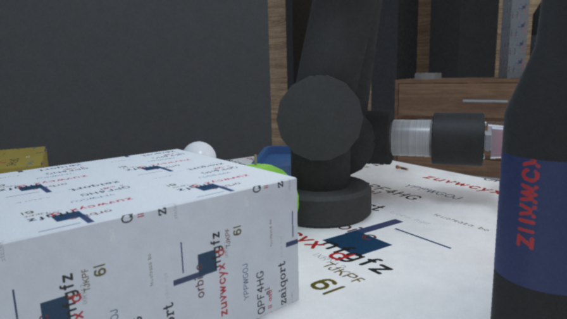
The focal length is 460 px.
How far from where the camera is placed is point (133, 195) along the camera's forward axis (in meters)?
0.28

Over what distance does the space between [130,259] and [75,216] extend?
0.04 meters

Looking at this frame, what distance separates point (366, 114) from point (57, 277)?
423 mm

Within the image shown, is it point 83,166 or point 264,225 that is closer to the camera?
point 264,225

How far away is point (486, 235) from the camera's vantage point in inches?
17.95

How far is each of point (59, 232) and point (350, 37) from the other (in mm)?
344

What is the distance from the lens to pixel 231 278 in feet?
0.96

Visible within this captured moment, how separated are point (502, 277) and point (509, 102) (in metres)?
0.10

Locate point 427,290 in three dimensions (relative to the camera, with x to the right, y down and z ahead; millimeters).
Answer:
(109, 99, 347)

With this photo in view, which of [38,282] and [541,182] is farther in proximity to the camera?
[541,182]

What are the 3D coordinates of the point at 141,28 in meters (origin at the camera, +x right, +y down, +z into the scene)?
(-0.302, -0.278, 0.972)

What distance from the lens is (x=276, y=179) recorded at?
0.31 m

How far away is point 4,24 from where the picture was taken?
2.743ft

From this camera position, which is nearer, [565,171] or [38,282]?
[38,282]

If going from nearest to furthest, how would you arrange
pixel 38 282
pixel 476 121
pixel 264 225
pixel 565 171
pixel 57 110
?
pixel 38 282, pixel 565 171, pixel 264 225, pixel 476 121, pixel 57 110

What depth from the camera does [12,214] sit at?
9.81 inches

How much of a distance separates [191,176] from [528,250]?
8.65 inches

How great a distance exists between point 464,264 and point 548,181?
164 millimetres

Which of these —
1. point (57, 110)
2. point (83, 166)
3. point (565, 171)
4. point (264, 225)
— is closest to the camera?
point (565, 171)

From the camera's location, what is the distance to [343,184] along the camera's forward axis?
509 mm

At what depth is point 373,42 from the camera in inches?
20.20

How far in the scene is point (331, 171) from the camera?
0.50 meters

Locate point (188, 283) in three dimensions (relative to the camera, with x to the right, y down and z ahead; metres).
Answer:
(-0.057, 0.074, 0.273)
